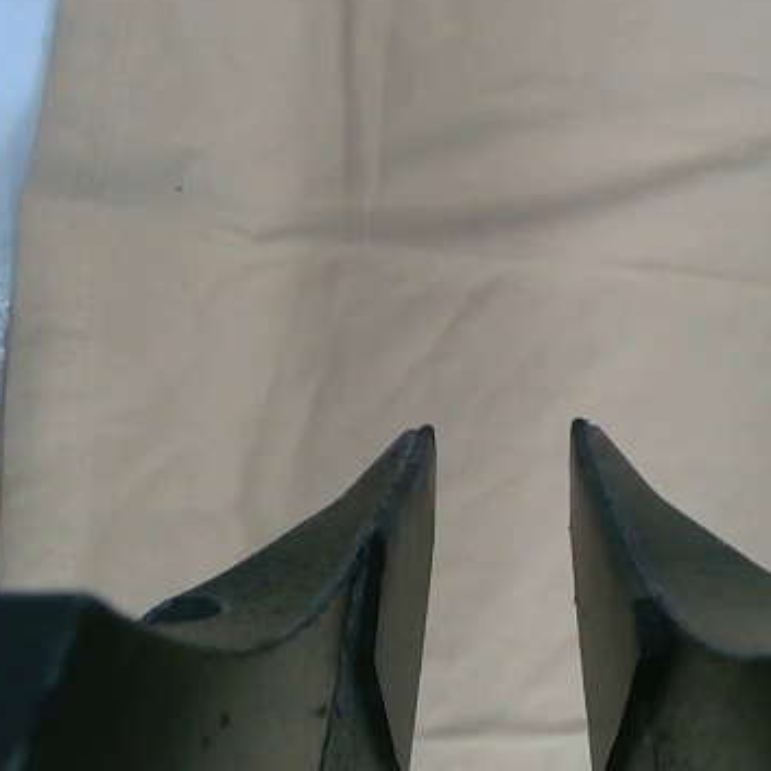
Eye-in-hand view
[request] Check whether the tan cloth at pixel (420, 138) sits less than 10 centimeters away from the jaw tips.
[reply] no
